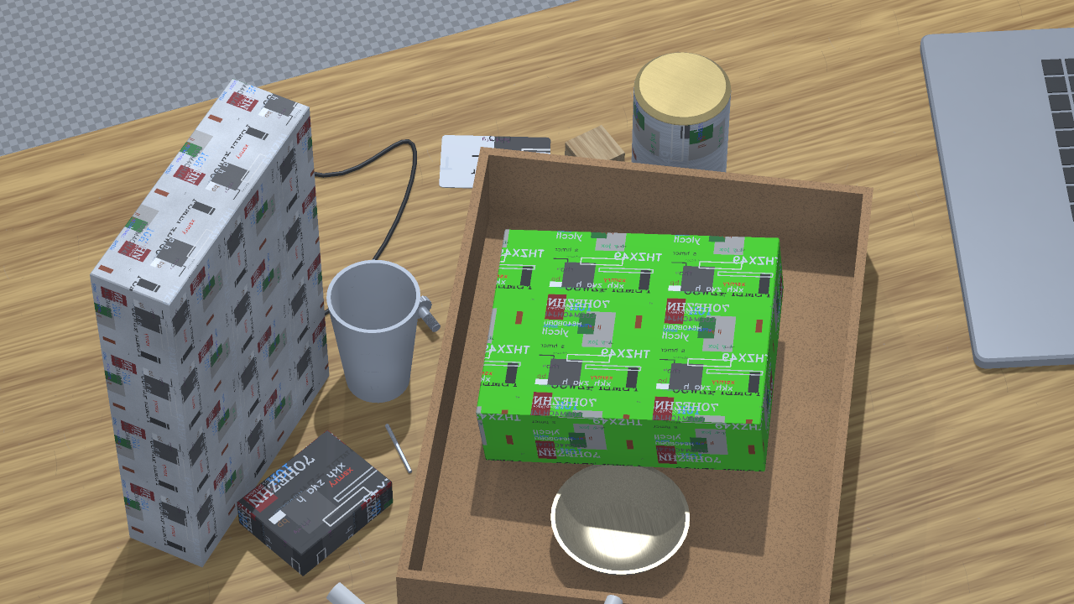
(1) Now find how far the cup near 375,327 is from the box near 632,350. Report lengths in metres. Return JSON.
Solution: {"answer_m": 0.21}
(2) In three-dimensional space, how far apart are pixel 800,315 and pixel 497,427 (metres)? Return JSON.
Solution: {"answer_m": 0.28}
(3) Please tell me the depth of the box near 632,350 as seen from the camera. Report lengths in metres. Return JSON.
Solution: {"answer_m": 2.64}
